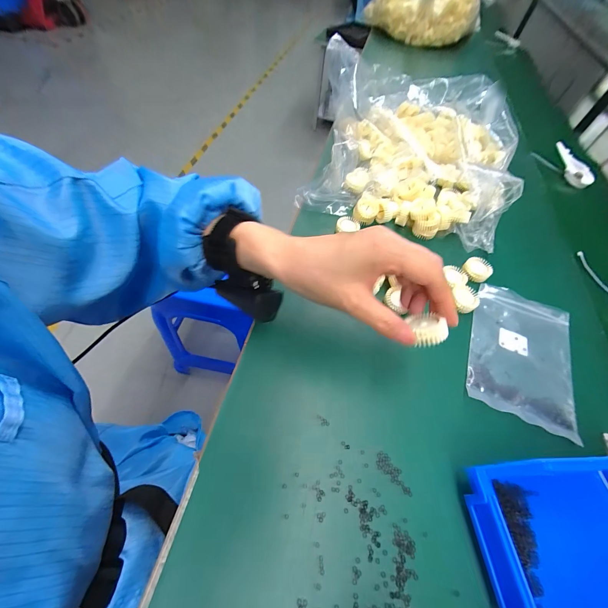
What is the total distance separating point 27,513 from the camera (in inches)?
6.07

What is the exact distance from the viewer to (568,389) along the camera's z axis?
270 millimetres

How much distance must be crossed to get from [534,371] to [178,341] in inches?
32.98

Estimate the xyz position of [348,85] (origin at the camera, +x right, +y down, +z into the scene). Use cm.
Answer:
(8.0, -39.6, 49.4)

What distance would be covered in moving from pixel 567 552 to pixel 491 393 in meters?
0.116

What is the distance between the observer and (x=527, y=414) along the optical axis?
25.4cm

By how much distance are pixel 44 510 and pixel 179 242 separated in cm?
18.6

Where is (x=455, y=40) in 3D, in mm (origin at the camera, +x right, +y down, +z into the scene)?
(485, -848, 876)

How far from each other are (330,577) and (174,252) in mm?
264

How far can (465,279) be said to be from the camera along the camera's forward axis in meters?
0.323

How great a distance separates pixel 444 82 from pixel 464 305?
0.606 metres

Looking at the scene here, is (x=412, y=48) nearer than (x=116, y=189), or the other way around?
(x=116, y=189)

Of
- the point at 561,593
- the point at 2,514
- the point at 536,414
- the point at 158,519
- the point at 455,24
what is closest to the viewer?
the point at 2,514

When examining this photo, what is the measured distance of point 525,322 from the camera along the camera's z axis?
0.310 metres

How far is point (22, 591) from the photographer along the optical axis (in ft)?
0.487

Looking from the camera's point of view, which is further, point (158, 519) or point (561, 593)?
point (158, 519)

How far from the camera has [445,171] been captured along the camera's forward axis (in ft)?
1.409

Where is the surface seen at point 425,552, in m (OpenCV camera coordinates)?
(0.089, 0.182, 0.200)

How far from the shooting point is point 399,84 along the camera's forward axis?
0.635 metres

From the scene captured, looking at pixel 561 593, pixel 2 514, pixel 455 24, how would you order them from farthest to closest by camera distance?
1. pixel 455 24
2. pixel 561 593
3. pixel 2 514

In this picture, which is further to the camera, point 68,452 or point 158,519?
point 158,519

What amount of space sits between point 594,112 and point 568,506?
224.0 cm

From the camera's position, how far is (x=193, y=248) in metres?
0.220
